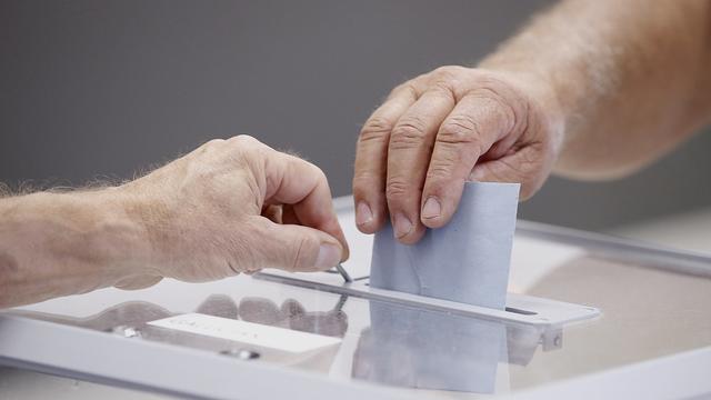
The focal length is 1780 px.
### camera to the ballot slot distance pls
roughly 1.008 m

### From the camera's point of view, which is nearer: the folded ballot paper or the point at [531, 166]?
the folded ballot paper

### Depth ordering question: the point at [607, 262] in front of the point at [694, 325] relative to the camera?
no

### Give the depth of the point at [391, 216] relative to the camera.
roughly 1.059 m

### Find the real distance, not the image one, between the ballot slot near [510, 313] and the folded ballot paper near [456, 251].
roughly 0.048 m

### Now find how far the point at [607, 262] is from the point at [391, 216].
roughly 0.198 m

